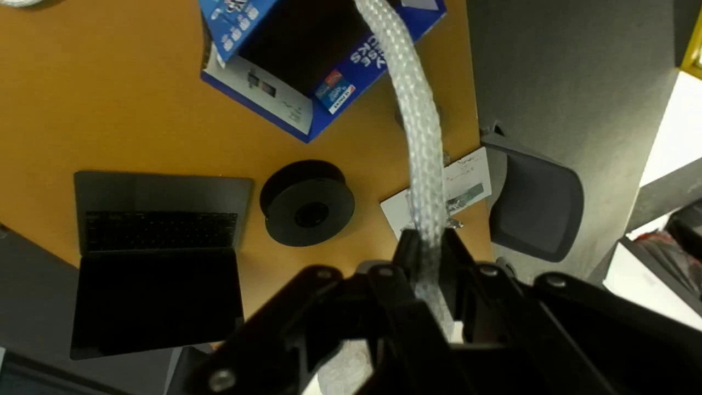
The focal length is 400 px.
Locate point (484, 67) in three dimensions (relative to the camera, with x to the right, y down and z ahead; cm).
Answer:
(67.7, -67.4, 205.4)

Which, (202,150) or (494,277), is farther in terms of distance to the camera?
(202,150)

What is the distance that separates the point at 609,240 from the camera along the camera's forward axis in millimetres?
3937

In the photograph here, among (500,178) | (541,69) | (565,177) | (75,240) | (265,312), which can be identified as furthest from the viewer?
(541,69)

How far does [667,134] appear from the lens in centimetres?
299.9

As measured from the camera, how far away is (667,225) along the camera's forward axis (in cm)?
406.7

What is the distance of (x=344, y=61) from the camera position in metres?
0.557

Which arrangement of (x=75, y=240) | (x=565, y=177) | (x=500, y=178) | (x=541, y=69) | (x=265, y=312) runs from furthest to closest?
1. (x=541, y=69)
2. (x=500, y=178)
3. (x=565, y=177)
4. (x=75, y=240)
5. (x=265, y=312)

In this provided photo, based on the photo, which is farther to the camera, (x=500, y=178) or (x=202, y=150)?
(x=500, y=178)

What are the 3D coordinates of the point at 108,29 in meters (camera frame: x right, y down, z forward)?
(-0.344, -0.241, 0.570)

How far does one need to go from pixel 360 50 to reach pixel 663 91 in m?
2.943

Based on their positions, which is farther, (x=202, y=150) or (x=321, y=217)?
(x=321, y=217)

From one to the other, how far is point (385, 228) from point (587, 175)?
2572 mm

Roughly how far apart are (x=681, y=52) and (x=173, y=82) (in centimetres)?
296.8

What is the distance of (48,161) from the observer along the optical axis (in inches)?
26.41

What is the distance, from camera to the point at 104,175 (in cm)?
71.7

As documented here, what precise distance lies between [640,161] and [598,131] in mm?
742

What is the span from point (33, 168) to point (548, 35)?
217.6 centimetres

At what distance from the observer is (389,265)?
131mm

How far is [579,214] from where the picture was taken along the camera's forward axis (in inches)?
40.73

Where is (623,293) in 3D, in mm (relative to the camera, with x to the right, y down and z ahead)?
(2830, 975, 4192)

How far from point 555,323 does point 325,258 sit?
1045mm

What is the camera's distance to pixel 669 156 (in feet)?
10.667
